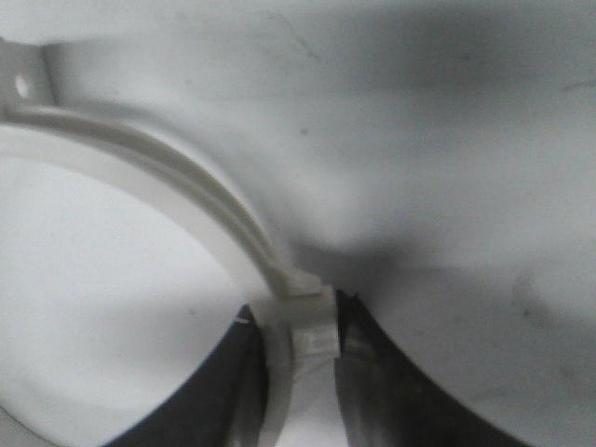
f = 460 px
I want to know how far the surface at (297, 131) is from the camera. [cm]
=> 11.8 cm
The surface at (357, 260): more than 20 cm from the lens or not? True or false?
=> False
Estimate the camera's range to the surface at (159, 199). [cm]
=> 9.5 cm
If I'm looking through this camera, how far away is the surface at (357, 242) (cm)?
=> 12.3 cm
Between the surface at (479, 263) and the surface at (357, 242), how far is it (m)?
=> 0.032 m
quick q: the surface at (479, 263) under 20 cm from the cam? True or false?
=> True
